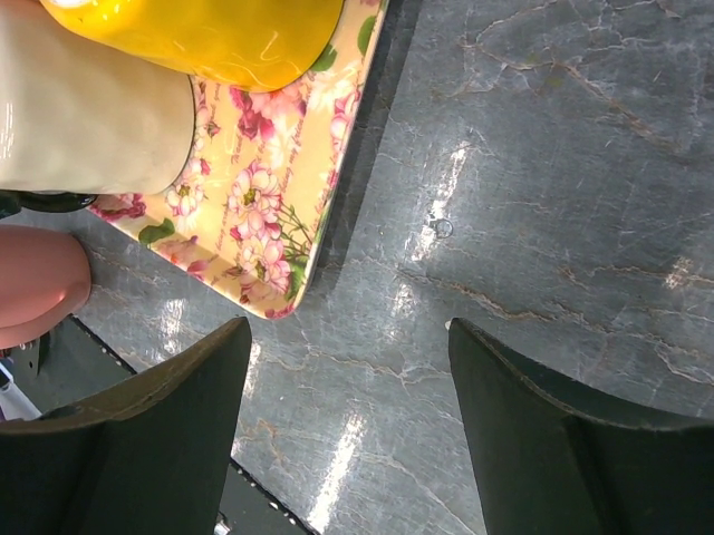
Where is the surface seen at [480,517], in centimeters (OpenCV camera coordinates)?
(5.4, 10.8, 18.7)

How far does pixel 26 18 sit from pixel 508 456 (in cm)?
23.8

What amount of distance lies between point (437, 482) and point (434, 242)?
0.356ft

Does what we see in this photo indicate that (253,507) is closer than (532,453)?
No

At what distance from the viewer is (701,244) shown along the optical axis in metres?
0.135

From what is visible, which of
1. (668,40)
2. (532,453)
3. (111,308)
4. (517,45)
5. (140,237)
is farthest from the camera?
(111,308)

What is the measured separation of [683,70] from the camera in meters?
0.131

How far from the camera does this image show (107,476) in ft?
0.205

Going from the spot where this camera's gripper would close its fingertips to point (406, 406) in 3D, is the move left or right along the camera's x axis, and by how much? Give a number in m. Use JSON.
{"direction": "right", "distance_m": 0.025}

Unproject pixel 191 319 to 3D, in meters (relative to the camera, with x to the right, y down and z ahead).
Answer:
(-0.101, 0.031, 0.268)

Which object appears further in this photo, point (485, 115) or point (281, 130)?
point (281, 130)

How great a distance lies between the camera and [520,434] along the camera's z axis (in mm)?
87

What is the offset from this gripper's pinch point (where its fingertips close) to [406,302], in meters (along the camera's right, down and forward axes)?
(0.024, -0.006, 0.042)

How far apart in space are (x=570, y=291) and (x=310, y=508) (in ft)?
0.595

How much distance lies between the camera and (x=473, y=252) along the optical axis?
17.3cm

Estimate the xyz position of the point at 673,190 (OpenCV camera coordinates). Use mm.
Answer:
(101, -25, 137)

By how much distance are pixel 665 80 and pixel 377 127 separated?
0.101 m

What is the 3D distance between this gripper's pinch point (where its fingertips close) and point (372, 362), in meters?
0.061

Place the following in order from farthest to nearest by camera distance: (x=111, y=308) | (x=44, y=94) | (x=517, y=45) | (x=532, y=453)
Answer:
(x=111, y=308), (x=44, y=94), (x=517, y=45), (x=532, y=453)

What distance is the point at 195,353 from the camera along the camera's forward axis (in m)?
0.109

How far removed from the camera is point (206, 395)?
0.105 metres

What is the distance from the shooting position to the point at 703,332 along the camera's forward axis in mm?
138

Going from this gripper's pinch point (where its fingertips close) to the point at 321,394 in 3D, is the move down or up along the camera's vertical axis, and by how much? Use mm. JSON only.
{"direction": "down", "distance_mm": 44}

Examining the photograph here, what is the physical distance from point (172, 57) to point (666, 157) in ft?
0.563

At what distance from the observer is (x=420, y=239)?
0.183 meters

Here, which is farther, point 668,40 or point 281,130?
point 281,130
